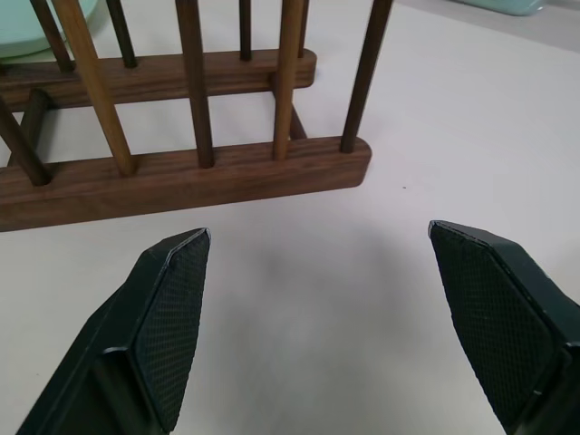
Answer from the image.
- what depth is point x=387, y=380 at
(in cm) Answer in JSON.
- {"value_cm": 12.3}
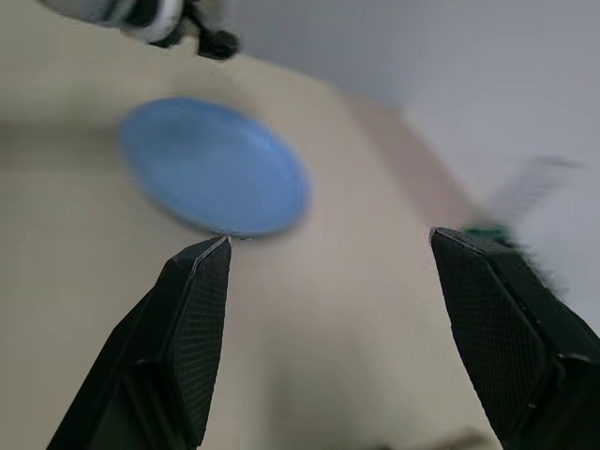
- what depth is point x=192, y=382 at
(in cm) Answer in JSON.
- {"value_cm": 6.8}
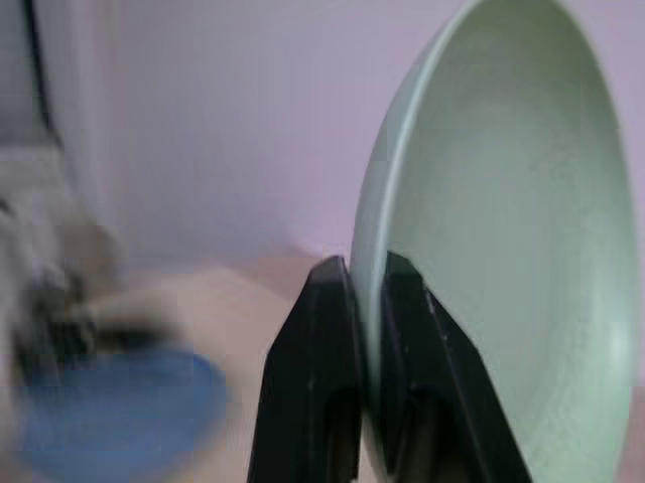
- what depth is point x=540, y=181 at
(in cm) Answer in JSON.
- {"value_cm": 16.0}
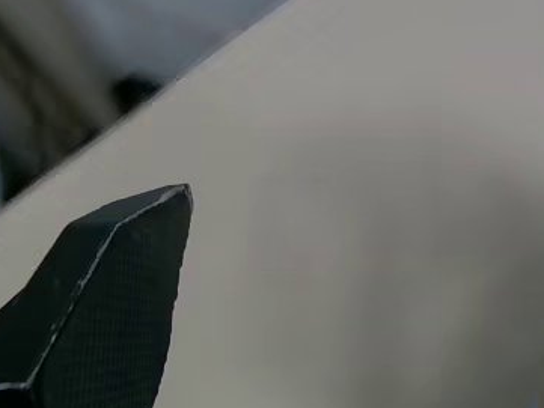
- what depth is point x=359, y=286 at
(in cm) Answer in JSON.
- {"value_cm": 19.1}
